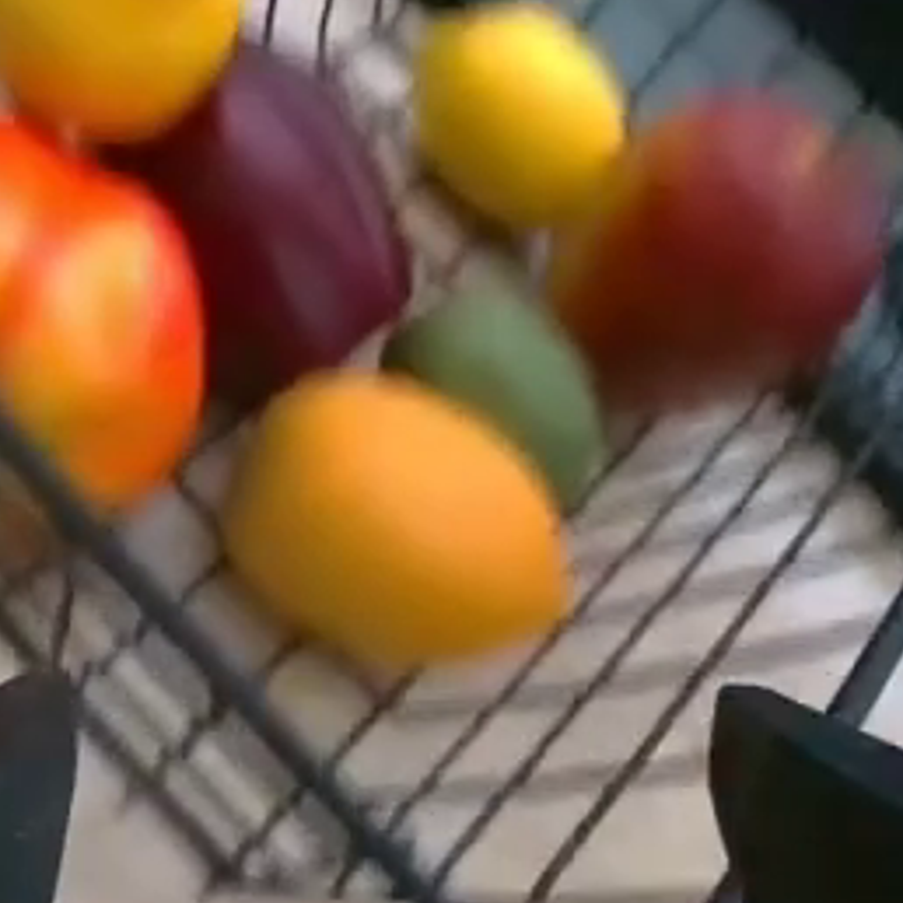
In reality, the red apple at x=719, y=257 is 7.1 cm wide.
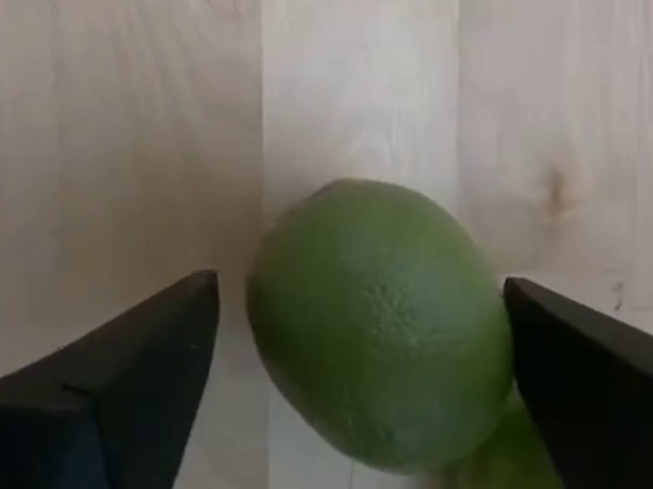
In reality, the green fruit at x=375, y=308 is 4.4 cm wide.
